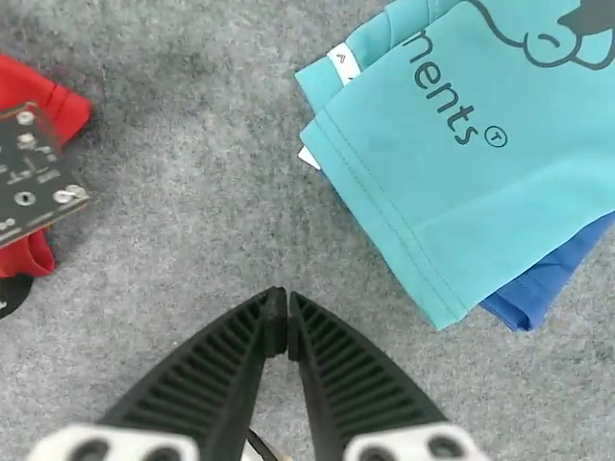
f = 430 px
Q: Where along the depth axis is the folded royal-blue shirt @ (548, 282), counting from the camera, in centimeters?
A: Approximately 22.4 cm
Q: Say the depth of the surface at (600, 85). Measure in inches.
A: Approximately 8.0 in
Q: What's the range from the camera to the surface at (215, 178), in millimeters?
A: Approximately 247 mm
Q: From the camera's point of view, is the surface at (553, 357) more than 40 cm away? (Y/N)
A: N
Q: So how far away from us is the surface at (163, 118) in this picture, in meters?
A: Approximately 0.239 m
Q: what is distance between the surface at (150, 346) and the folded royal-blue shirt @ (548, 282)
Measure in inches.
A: Approximately 8.9 in
